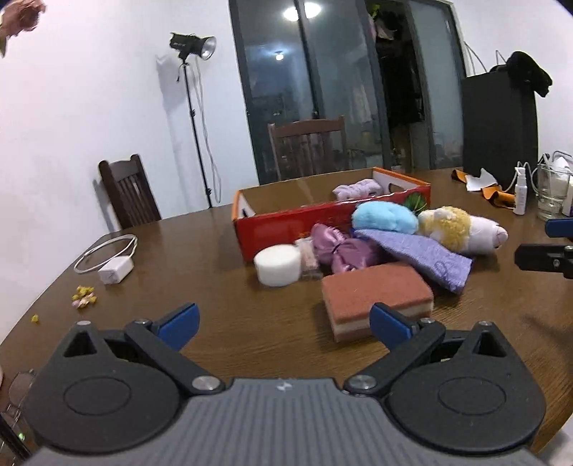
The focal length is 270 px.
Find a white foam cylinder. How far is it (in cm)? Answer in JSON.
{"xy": [277, 264], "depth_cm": 32.1}
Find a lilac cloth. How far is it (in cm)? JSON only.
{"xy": [446, 267], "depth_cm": 24.6}
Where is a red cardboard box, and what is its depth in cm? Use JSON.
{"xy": [285, 220], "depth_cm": 37.8}
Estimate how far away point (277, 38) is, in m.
1.73
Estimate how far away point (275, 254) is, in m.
0.34
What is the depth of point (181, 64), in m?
1.48
